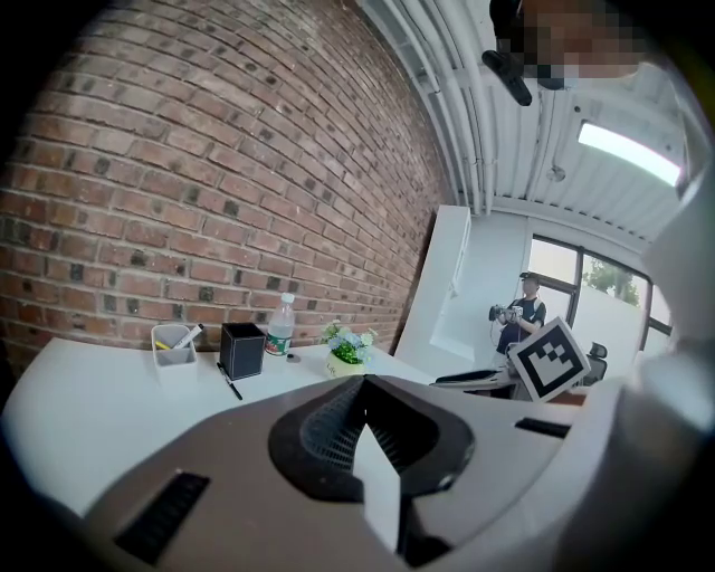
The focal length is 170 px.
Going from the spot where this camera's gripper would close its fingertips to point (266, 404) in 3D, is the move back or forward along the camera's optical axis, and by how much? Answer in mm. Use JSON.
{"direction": "back", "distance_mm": 46}

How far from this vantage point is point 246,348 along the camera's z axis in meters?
0.340

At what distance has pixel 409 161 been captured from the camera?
0.897 metres

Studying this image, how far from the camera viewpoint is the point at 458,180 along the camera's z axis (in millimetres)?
1649

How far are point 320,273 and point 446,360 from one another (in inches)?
43.51

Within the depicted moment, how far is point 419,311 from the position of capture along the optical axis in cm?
127.4

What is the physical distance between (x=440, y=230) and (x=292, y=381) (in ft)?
4.577

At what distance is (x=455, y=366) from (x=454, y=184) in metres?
1.978

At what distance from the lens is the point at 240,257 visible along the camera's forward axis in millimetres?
411

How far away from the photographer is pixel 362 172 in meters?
0.654

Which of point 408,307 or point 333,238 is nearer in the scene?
point 333,238

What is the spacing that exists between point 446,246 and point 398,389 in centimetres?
136.6

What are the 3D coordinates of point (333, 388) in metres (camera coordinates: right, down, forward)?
(-0.015, 0.058, 0.088)

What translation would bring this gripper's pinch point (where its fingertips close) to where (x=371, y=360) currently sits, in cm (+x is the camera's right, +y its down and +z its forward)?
(2.5, 14.7, 33.3)

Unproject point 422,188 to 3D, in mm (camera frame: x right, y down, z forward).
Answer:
(475, -745, 1114)

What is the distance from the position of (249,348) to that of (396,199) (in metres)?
0.971

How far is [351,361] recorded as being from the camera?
453 mm

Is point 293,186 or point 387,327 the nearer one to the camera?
point 293,186

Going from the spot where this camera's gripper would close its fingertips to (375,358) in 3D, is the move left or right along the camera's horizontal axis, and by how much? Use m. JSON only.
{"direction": "right", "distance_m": 0.068}

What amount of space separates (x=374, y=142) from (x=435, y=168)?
887mm

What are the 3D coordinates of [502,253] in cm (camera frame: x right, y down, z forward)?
(193.2, -46.9, 186.5)

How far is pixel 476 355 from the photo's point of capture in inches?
72.98

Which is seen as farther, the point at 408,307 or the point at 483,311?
the point at 483,311

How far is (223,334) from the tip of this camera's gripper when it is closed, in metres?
0.413

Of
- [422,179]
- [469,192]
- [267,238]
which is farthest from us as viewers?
[469,192]

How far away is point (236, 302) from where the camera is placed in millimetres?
429

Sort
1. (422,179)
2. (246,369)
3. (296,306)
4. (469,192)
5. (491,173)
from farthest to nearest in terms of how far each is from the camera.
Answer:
1. (469,192)
2. (491,173)
3. (422,179)
4. (296,306)
5. (246,369)
